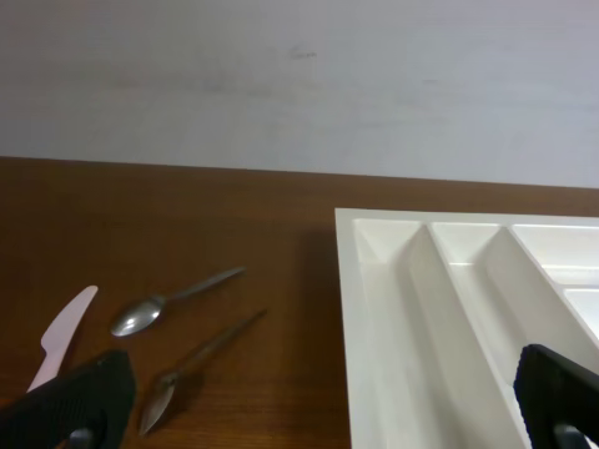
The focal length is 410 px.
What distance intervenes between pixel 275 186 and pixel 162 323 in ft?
0.917

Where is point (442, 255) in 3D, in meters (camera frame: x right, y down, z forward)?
(0.131, 0.028, 0.364)

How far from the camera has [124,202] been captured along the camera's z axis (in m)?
0.526

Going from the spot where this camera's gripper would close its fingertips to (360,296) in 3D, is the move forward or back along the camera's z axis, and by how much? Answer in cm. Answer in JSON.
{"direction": "forward", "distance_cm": 20.8}

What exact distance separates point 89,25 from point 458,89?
0.497 meters

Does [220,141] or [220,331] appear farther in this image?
[220,141]

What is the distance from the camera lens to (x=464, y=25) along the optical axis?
50.4 centimetres

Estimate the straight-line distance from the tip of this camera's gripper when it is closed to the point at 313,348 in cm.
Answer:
23.7

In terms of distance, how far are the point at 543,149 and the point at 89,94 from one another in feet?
2.163

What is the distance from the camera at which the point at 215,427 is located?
10.44 inches

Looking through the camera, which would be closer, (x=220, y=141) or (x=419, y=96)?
(x=419, y=96)

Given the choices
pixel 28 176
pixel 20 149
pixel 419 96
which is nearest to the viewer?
pixel 419 96

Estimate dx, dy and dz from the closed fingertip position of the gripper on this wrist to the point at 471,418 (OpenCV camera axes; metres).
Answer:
(0.111, 0.099, 0.172)

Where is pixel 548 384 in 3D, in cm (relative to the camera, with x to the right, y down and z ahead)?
(5.1, 3.3, 7.9)

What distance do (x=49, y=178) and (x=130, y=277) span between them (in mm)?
284

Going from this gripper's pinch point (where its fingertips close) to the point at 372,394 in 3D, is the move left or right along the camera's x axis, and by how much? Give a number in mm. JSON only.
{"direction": "right", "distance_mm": 36}

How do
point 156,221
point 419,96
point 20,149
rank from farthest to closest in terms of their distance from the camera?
point 20,149, point 419,96, point 156,221

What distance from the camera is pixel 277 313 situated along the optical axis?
0.356m

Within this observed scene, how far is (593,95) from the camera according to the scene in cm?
53.2

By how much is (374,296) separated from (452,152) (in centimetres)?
30.9

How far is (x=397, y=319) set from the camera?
357 millimetres

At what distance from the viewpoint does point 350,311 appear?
11.27 inches

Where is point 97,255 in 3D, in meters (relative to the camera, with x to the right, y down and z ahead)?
(-0.206, 0.032, 0.430)

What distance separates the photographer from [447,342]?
1.042 ft

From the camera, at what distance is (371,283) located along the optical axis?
1.311 ft

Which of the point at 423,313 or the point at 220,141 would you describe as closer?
the point at 423,313

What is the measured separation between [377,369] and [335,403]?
4.7 cm
